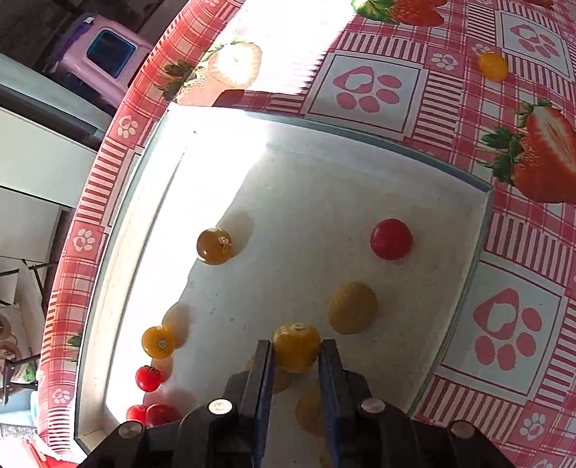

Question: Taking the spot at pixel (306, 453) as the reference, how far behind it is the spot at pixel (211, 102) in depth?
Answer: 85 millimeters.

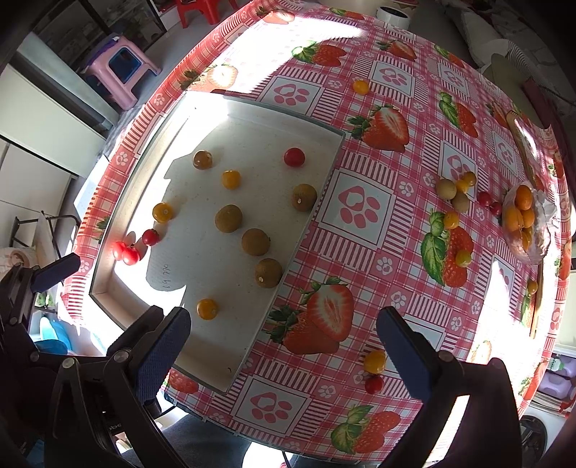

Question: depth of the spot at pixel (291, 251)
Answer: 219 millimeters.

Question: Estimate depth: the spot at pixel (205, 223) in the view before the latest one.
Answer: 196 millimeters.

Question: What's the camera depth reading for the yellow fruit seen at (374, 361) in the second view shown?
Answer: 190 millimeters.

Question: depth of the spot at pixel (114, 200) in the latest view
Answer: 225 millimeters.

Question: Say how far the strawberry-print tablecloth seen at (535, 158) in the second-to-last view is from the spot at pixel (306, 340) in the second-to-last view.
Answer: 178 millimeters.

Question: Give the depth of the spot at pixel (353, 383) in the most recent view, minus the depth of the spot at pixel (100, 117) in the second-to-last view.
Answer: -870 millimeters.

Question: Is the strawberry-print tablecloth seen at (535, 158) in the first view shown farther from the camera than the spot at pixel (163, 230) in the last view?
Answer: No.

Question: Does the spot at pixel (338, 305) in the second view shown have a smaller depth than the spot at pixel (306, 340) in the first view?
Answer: No.

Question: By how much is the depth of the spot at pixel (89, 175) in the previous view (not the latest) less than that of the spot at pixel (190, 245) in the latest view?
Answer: 42 millimeters.

